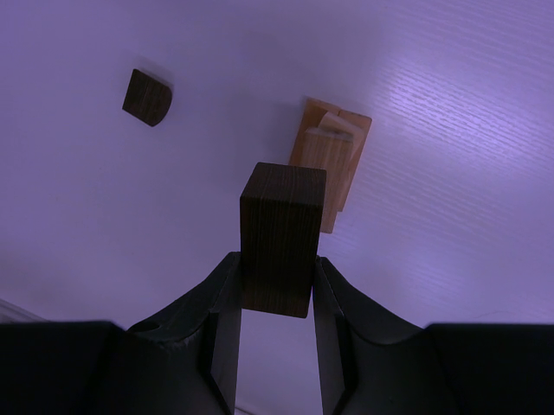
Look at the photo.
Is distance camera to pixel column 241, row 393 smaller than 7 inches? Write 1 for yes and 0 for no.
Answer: 0
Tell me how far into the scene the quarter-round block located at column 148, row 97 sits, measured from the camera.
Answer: 10.4 inches.
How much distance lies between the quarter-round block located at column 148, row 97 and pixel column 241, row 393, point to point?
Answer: 12.9 inches.
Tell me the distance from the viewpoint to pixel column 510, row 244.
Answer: 10.4 inches.
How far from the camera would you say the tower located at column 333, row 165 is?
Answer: 8.2 inches.
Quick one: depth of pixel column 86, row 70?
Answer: 11.1 inches.
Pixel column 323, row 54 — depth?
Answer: 9.5 inches.
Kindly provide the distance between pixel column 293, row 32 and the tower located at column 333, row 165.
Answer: 4.3 inches.
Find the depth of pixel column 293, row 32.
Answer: 9.5 inches.
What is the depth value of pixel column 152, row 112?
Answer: 10.6 inches.
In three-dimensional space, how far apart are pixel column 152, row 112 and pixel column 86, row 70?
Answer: 2.9 inches.
